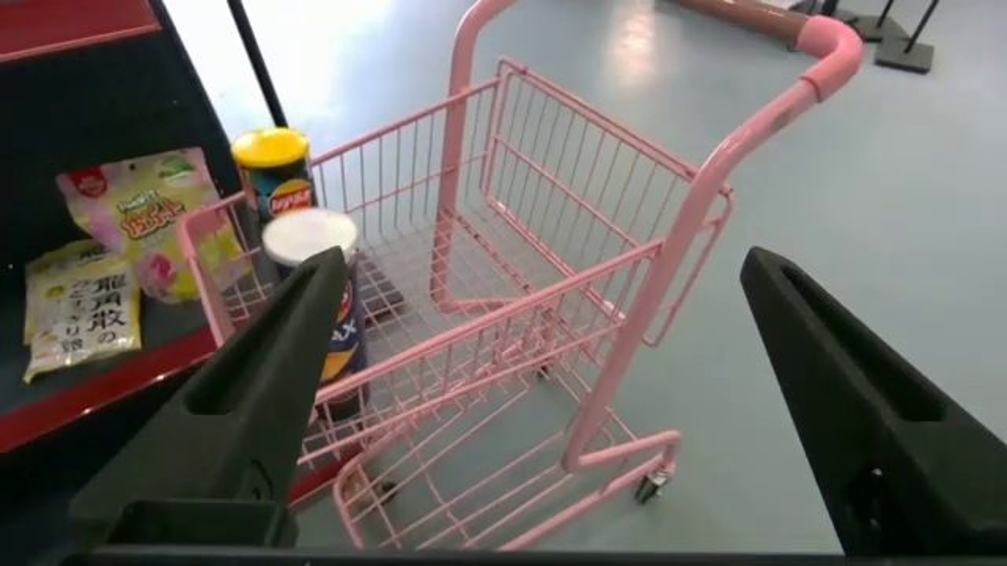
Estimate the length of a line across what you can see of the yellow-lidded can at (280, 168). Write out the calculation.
Actual size ~ 6.1 cm
Edge pixels: (243, 181), (306, 160)
Size in the image = sqrt((306 - 243)**2 + (181 - 160)**2) = 66 px
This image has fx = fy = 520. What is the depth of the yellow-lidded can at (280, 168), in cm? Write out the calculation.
Depth = focal length * actual size / size in the image = 520 * 6.1 / 66 = 48.1 cm
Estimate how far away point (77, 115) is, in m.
0.749
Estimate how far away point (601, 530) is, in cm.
100.9
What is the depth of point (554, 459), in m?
1.080
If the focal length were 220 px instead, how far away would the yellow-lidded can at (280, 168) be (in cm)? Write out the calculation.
Depth = focal length * actual size / size in the image = 220 * 6.1 / 66 = 20.3 cm
